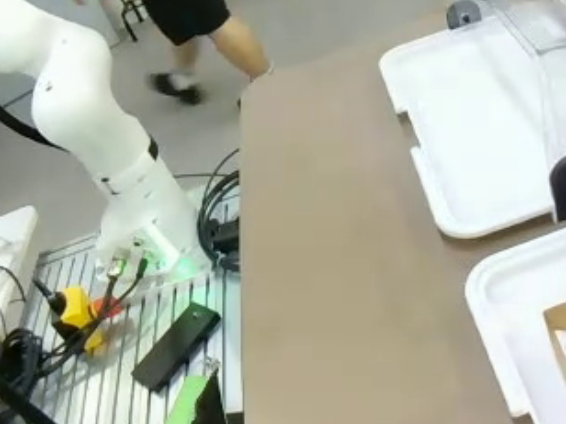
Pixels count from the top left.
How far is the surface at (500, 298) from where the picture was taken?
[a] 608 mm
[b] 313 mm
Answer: [a]
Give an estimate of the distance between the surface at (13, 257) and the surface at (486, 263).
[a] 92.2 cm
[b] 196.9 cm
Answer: [a]
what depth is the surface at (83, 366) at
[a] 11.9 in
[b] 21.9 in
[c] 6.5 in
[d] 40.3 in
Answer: [d]
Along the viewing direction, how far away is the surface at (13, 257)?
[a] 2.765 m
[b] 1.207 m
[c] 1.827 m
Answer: [b]
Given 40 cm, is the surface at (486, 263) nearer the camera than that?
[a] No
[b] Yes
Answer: [a]
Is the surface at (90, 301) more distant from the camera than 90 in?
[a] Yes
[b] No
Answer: [b]
